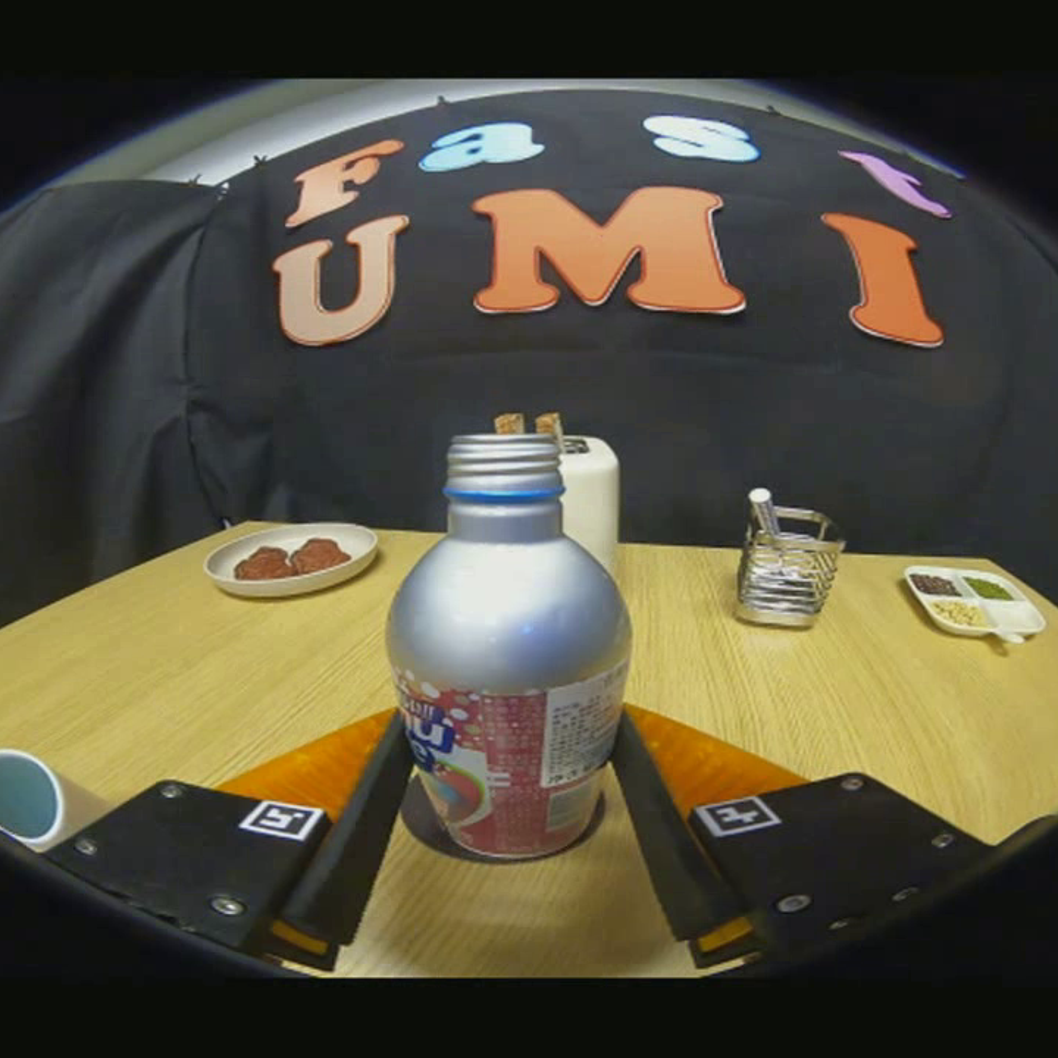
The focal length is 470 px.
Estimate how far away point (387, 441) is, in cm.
71.9
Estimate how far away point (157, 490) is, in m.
0.78
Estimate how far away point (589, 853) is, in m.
0.16
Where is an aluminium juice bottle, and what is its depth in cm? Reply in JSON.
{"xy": [507, 661], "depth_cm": 10.2}
